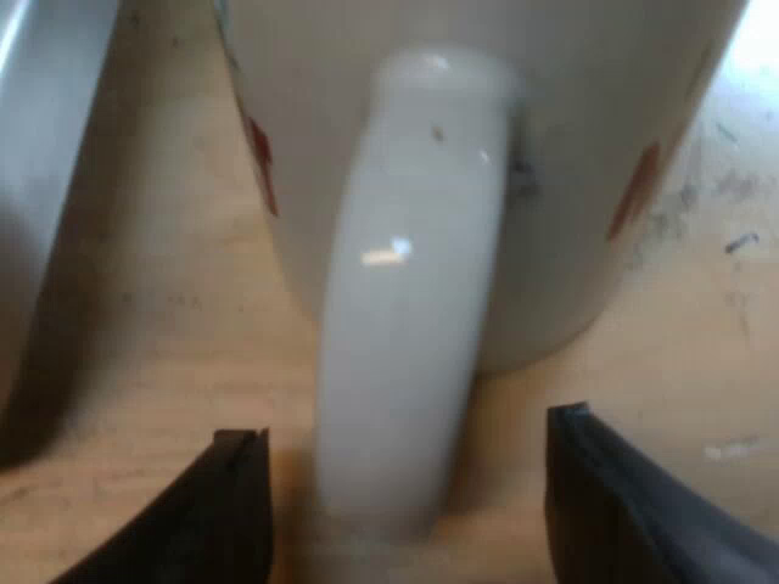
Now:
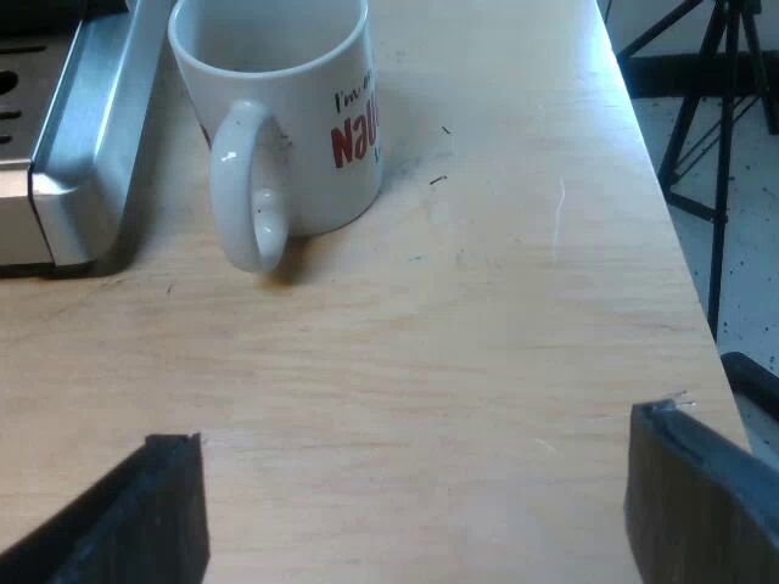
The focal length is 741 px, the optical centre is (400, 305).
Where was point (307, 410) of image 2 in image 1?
out of view
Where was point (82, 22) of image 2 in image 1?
out of view
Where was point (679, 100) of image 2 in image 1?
hidden
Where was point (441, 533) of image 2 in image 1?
out of view
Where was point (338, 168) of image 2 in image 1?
[611, 238]
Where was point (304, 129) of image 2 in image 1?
[588, 145]
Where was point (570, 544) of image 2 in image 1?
out of view
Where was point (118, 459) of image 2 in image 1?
out of view
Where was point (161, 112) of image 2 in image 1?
[131, 72]
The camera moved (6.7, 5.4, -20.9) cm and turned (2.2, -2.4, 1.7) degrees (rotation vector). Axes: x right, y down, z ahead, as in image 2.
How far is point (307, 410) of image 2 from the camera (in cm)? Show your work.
In image 1: out of view, so can't triangulate
Depth by eye: about 30.8 cm
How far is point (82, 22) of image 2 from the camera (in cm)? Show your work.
In image 1: out of view, so can't triangulate
Depth by eye: about 37.6 cm
